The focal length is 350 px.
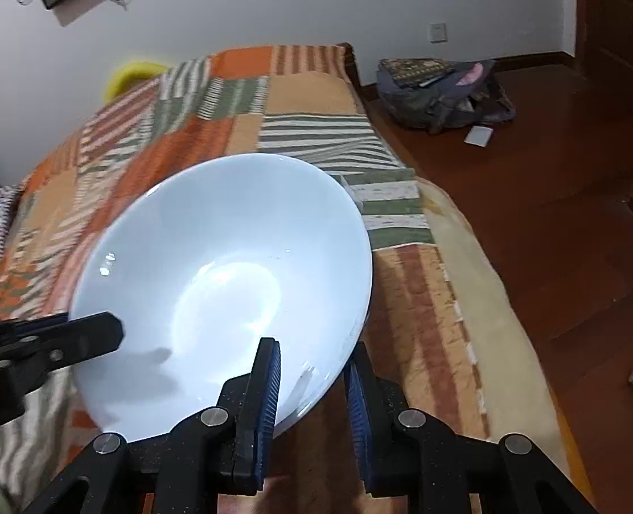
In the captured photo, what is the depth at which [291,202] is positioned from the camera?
17.6 cm

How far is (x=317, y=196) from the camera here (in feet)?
0.54

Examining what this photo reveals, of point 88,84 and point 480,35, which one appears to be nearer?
point 88,84

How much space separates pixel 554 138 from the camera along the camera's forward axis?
3.579ft

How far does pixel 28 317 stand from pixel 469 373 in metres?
0.39

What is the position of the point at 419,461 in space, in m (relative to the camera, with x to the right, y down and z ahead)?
(0.023, 0.045, 0.065)

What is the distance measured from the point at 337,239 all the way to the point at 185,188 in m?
0.10

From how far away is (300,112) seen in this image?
16.67 inches

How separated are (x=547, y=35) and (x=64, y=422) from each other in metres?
2.29

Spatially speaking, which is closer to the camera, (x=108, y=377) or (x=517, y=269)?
(x=108, y=377)

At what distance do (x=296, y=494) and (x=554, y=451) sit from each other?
0.14m

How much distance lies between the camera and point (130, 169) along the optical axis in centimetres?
40.4

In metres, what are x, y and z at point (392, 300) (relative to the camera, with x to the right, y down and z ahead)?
(0.040, 0.023, 0.183)

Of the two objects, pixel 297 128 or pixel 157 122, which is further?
pixel 157 122

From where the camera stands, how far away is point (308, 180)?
0.545 feet

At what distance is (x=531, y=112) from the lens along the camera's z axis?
121.9 centimetres

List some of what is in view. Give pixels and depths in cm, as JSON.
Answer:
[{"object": "wooden floor", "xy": [546, 186], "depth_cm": 96.2}, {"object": "bowl", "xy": [225, 288], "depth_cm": 18.7}, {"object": "backpack", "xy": [444, 100], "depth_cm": 111.2}]

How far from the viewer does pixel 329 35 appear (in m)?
1.22
